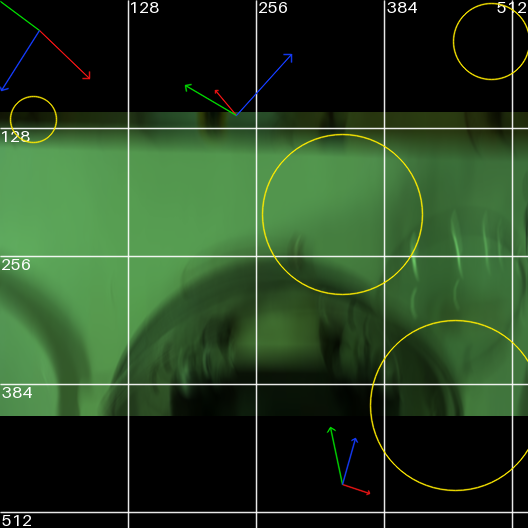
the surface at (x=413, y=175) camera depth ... 42 centimeters
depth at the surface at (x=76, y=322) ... 36 centimeters
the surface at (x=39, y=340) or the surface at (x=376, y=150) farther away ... the surface at (x=376, y=150)
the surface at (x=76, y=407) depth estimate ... 39 centimeters
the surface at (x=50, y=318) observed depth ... 35 centimeters
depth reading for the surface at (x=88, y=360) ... 38 centimeters
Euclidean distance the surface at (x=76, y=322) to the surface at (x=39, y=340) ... 4 centimeters
